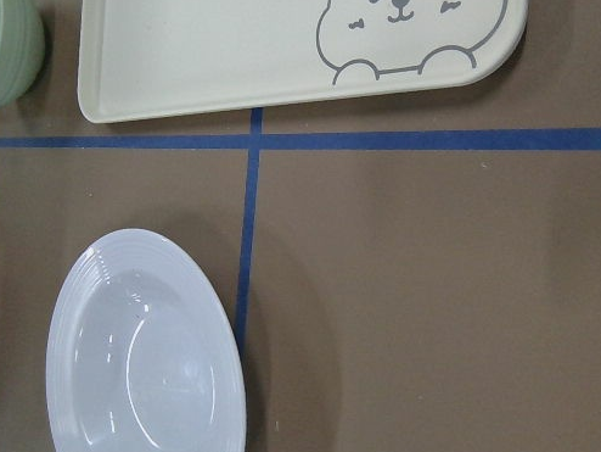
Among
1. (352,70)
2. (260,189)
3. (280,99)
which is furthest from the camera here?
(260,189)

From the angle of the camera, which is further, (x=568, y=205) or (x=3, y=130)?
(x=3, y=130)

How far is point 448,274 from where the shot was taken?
0.285 m

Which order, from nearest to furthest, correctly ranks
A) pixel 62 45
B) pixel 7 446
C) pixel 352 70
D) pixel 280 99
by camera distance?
1. pixel 352 70
2. pixel 280 99
3. pixel 62 45
4. pixel 7 446

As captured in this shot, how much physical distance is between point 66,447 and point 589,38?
447mm

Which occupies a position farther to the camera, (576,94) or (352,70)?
(352,70)

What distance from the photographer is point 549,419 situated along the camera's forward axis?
0.833 feet

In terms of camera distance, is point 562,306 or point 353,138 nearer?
point 562,306

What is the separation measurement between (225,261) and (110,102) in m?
0.189

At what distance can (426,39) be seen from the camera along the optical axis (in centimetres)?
29.2

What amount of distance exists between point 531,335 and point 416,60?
5.93 inches

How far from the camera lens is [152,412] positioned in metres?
0.418

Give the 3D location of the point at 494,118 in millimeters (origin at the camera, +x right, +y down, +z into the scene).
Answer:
(95, -53, 271)

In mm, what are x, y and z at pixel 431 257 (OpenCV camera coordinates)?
(68, 16, 291)

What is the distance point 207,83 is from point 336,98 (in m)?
0.120

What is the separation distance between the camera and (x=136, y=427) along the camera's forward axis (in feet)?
1.393

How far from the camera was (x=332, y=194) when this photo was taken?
1.089ft

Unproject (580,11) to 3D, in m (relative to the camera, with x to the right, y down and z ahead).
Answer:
(0.127, -0.097, 0.246)

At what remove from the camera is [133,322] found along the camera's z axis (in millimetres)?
431

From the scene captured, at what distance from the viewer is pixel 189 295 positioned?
1.184ft

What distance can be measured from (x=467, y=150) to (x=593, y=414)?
0.133m

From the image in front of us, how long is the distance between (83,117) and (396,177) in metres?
0.326

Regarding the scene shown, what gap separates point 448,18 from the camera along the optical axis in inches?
11.19
